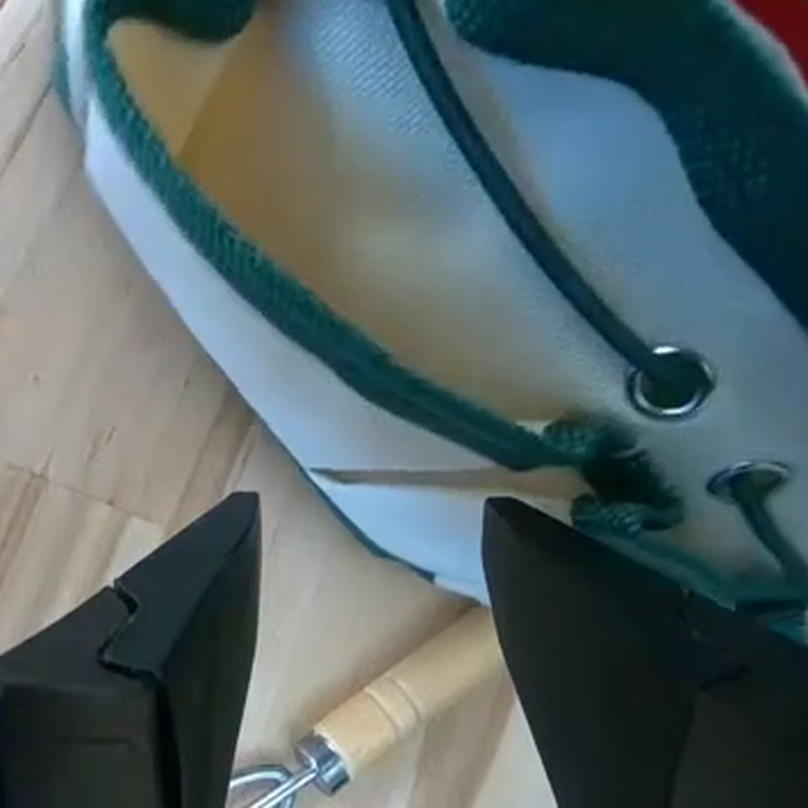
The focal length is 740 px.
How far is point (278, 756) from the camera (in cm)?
19.1
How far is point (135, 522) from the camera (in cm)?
18.1
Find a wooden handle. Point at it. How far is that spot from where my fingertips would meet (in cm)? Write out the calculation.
Where the fingertips would meet: pixel (371, 533), depth ≈ 11.0 cm
Wooden handle: pixel (451, 663), depth ≈ 20.8 cm
Ahead = object depth - fingertip depth = 20.8 - 11.0 = 9.8 cm
Right of the fingertips ≈ 3.2 cm
Down from the fingertips ≈ 5.4 cm
Distance = √(ahead² + right² + down²) = √(9.8² + 3.2² + 5.4²) = 11.6 cm
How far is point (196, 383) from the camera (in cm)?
19.2
